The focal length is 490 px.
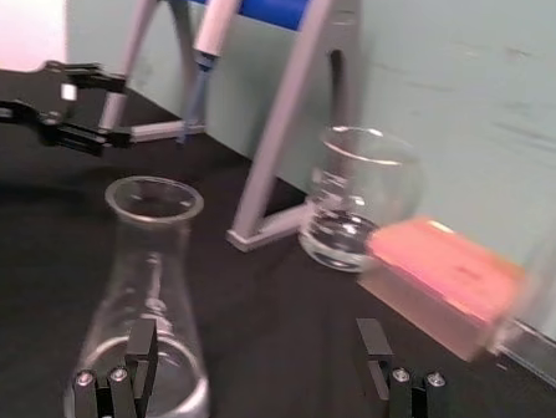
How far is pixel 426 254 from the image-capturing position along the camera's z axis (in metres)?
0.426

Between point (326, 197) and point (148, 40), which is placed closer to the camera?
point (326, 197)

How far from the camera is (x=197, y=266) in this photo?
1.433 ft

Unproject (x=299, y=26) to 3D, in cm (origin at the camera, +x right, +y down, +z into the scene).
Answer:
(1.9, -16.3, 43.1)

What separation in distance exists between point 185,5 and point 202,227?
0.312 metres

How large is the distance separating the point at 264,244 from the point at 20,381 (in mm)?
251

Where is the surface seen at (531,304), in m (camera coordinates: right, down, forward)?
(0.207, 0.077, 0.425)

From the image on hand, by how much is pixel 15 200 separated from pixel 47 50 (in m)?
0.717

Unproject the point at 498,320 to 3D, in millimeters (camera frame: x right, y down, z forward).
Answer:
(165, 84, 391)

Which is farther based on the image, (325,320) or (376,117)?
(376,117)

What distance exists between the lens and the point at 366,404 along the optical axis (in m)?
0.339

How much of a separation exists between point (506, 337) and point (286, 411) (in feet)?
0.662

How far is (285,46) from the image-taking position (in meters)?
0.588

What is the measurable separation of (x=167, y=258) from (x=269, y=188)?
0.237 meters

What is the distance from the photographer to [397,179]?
1.416 ft

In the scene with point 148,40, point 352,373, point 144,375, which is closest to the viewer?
point 144,375

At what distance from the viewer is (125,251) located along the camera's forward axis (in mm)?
232

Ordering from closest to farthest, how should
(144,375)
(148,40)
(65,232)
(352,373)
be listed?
1. (144,375)
2. (352,373)
3. (65,232)
4. (148,40)

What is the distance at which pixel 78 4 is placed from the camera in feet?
3.179

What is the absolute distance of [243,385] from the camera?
1.092 feet

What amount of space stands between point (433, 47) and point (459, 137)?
0.283 feet

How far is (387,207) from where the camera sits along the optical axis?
446 mm

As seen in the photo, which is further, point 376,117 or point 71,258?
point 376,117
